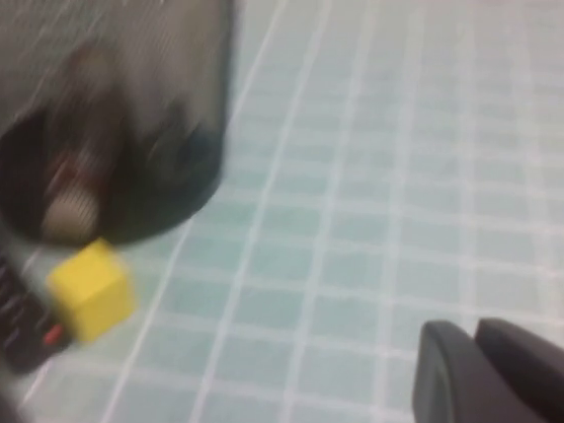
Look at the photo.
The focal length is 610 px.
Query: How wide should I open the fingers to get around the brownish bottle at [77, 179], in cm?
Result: Looks like 4.4 centimeters.
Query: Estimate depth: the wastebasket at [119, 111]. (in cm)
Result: Its depth is about 35.5 centimeters.
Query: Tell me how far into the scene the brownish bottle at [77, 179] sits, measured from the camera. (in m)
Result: 0.385 meters.
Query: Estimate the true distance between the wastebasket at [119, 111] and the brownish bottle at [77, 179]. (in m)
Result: I get 0.057 meters.
